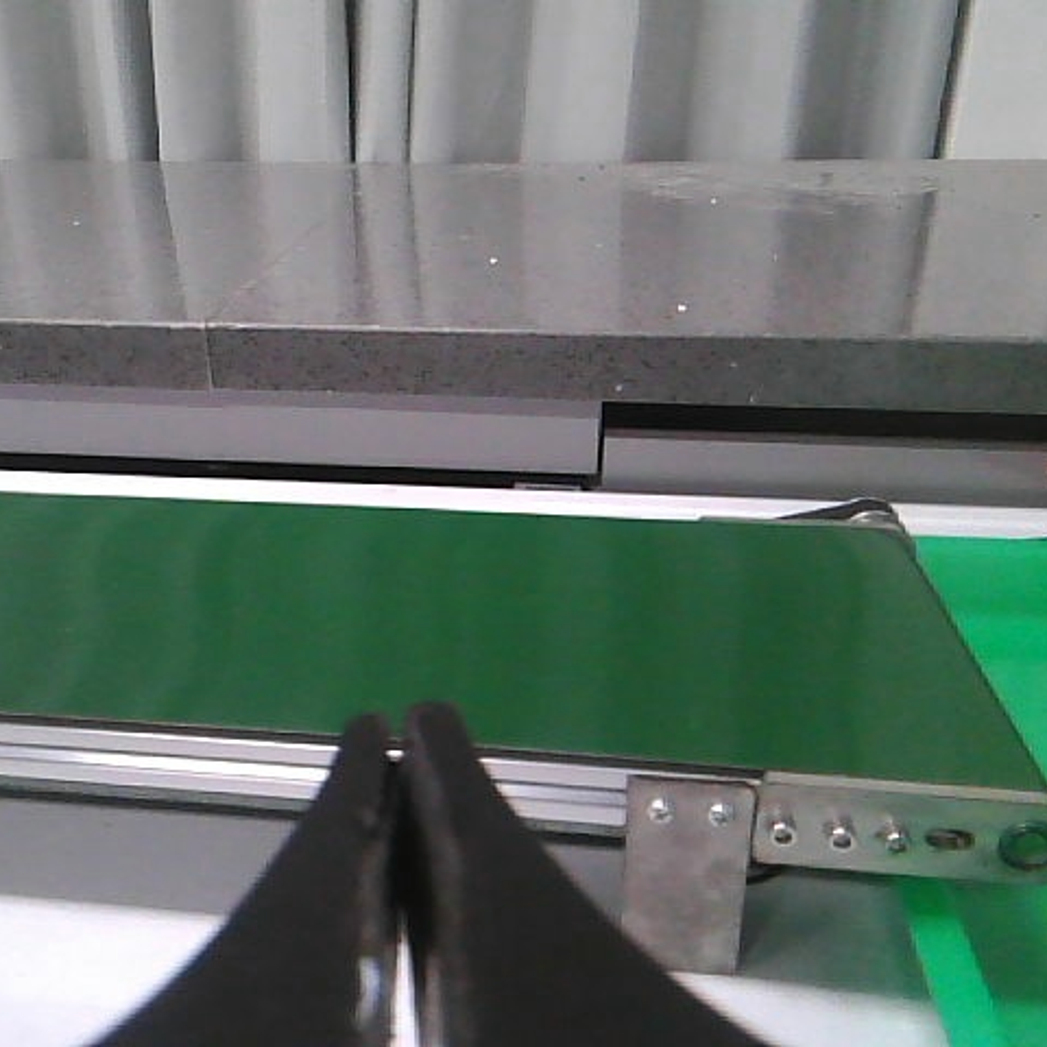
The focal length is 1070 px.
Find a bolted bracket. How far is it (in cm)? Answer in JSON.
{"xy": [686, 823], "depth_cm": 29.8}
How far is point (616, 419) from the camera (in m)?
0.620
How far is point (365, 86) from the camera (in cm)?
117.8
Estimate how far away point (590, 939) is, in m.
0.071
